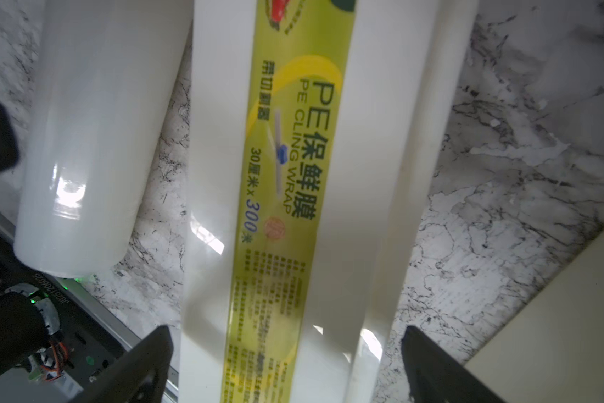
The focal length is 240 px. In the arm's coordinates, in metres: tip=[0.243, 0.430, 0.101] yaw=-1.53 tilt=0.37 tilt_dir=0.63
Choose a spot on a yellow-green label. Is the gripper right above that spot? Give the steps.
Yellow-green label: at (287, 184)
Going straight down, the gripper lands at: (291, 344)
Error right in the picture ≈ -0.001 m
Error up in the picture ≈ 0.060 m
Picture right, in the arm's axes = (cos(yaw), sin(yaw)) = (cos(-1.53), sin(-1.53)) = (0.041, -0.999)
Picture up, in the arm's axes = (-sin(yaw), cos(yaw)) = (0.999, 0.041)
Move = error right · picture right + error up · picture up = -0.001 · (0.041, -0.999) + 0.060 · (0.999, 0.041) = (0.060, 0.003) m
Goal = tip + move = (0.243, 0.430) + (0.060, 0.003) = (0.303, 0.433) m
Length of the move = √(0.060² + 0.003²) = 0.060 m
Lined up (within 0.02 m)? 0.060 ≥ 0.02, so no
